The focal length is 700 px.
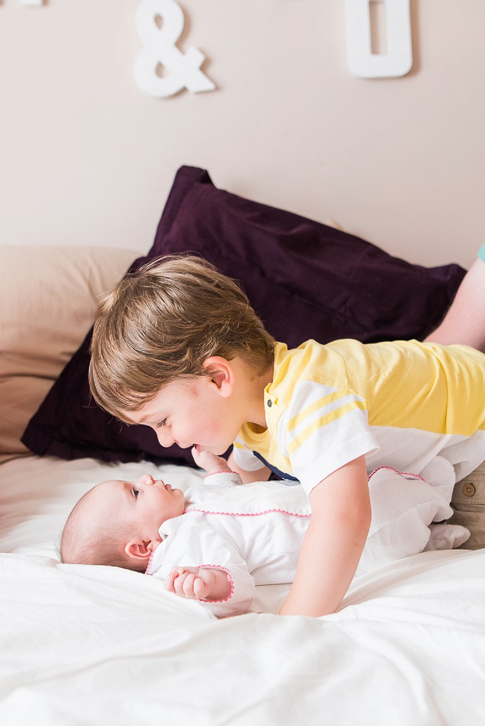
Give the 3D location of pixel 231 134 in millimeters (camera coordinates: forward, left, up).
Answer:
(1919, 30, 631)

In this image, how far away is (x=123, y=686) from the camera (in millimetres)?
690

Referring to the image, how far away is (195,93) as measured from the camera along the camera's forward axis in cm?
189

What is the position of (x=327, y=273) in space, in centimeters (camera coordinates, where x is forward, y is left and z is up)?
(152, -19, 20)

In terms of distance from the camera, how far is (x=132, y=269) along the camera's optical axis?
168 cm

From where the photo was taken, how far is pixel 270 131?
6.30ft

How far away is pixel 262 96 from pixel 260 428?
1.09m

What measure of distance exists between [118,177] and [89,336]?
0.56 metres

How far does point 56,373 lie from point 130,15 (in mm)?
973

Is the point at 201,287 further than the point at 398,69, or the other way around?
the point at 398,69

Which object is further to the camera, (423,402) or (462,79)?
(462,79)

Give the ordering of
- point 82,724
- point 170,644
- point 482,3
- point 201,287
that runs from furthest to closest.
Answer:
point 482,3 → point 201,287 → point 170,644 → point 82,724

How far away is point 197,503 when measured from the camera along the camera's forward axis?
1.21m

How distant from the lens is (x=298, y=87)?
1889 mm

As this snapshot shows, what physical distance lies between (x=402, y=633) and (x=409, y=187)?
4.65 ft

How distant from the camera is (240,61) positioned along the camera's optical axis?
1866 mm

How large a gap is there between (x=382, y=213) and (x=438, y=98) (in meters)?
0.33

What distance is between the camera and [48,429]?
160cm

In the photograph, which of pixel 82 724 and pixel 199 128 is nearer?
pixel 82 724

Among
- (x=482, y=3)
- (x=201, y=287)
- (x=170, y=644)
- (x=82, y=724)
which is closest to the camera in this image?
(x=82, y=724)

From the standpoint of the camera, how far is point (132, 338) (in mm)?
1021

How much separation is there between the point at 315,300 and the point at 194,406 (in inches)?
22.4

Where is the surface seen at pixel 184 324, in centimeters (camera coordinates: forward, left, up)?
(102, 8, 6)
